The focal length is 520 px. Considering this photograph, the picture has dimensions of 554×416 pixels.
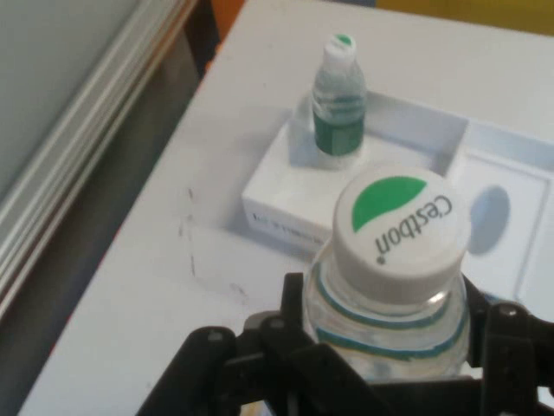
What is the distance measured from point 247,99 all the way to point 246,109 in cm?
2.0

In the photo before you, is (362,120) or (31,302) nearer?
(362,120)

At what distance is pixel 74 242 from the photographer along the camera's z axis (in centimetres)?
92.0

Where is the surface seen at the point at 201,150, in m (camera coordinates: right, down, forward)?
(-0.105, -0.079, 0.721)

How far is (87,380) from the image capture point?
0.571 m

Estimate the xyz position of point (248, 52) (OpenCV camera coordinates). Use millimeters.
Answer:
(-44, -239, 811)

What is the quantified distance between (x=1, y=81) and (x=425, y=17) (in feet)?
2.036

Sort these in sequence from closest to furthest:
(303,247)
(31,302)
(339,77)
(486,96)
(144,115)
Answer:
(339,77) < (303,247) < (486,96) < (31,302) < (144,115)

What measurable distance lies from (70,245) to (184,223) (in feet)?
1.150

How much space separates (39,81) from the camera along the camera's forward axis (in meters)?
0.774

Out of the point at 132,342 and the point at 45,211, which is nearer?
the point at 132,342

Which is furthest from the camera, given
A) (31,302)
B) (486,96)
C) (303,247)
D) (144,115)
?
(144,115)

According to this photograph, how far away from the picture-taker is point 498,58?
76.0 cm

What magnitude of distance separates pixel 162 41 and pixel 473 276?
0.671m

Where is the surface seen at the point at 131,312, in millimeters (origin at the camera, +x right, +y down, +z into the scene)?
(-169, 121, 607)

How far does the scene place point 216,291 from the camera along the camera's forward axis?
0.611m

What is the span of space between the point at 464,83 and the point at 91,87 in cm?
56.7

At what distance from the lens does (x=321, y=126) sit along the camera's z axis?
0.610 m

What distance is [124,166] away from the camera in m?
1.057

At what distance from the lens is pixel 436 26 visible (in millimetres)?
805

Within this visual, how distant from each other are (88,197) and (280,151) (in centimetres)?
45.7

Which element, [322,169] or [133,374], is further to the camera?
[322,169]

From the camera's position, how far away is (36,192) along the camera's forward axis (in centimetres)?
74.9
